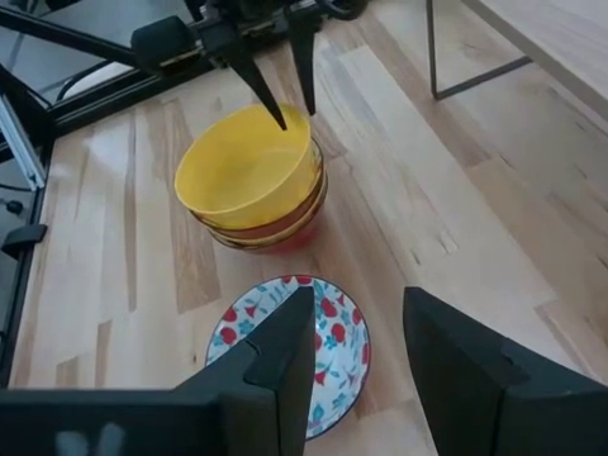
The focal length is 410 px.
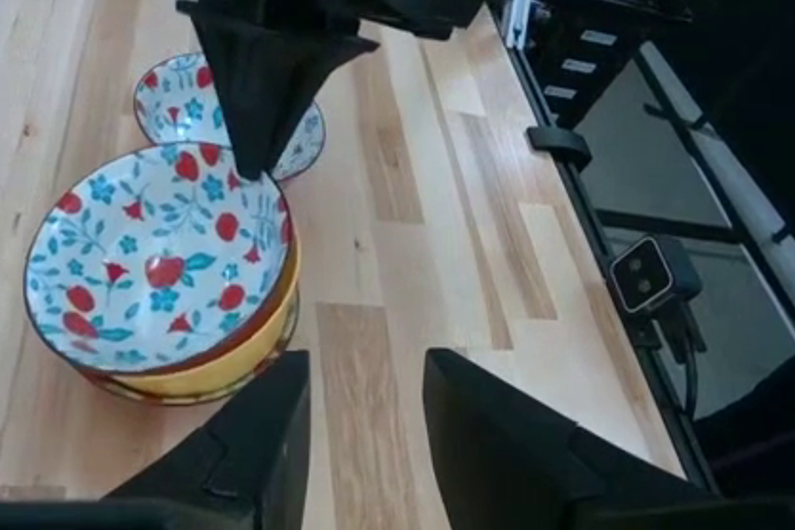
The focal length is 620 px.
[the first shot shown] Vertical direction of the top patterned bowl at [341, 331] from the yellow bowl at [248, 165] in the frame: down
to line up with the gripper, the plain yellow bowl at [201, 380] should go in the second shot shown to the right.
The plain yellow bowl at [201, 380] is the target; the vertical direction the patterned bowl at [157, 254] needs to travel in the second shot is down.
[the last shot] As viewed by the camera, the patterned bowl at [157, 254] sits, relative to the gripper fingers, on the left.
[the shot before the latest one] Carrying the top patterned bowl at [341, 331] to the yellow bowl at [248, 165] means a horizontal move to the left in the frame.
